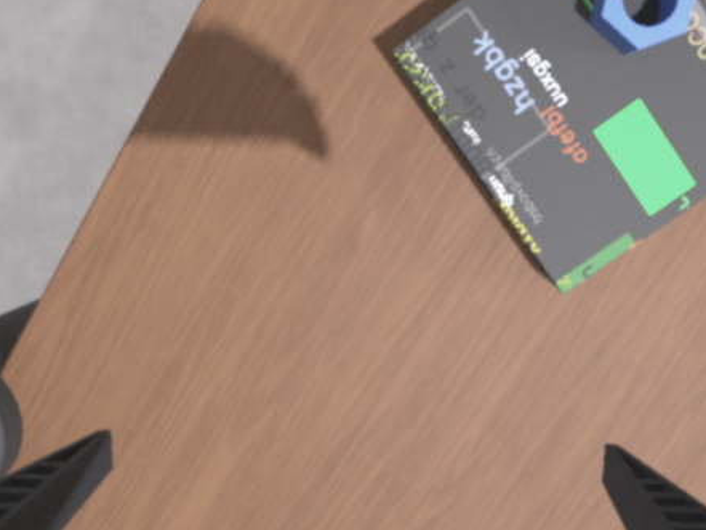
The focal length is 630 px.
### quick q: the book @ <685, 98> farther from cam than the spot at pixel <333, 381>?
No.

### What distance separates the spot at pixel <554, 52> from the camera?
The camera is 28.9 cm from the spot at pixel <554, 52>.

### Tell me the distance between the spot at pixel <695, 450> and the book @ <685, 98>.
20.0 cm or so.

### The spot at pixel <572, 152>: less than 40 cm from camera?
Yes.

